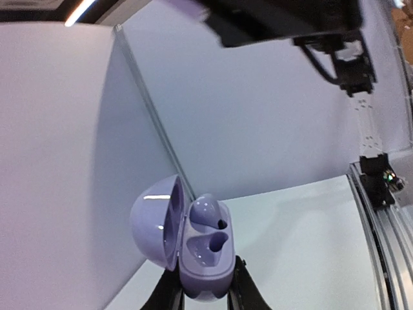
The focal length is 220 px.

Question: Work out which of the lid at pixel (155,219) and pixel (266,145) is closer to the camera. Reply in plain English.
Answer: Should be the lid at pixel (155,219).

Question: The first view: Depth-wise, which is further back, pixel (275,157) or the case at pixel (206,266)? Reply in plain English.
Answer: Probably pixel (275,157).

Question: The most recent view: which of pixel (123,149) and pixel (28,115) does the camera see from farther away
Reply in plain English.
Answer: Pixel (123,149) is farther.

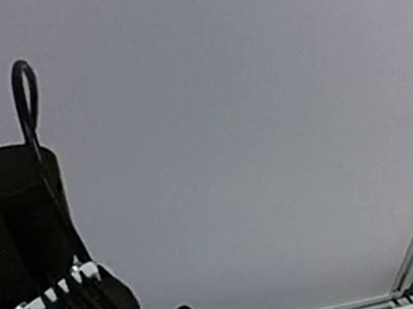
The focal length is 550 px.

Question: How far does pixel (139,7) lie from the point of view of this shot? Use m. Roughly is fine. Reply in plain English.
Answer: Somewhere near 0.54 metres.

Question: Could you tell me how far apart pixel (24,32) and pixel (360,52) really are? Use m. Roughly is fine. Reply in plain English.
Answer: The distance is about 0.40 metres.

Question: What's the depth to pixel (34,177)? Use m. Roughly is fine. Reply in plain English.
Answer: 0.25 metres.

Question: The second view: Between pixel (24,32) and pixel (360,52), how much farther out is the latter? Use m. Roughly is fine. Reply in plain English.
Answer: It's 0.13 metres deeper.

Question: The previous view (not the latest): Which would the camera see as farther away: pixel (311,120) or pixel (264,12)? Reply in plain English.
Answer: Pixel (311,120) lies farther out.

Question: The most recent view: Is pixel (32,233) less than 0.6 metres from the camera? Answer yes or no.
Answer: yes

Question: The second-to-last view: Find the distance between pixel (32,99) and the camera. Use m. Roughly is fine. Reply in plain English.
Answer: 0.50 metres or so.

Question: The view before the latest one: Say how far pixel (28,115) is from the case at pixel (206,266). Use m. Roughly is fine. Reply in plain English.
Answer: Just about 0.66 metres.

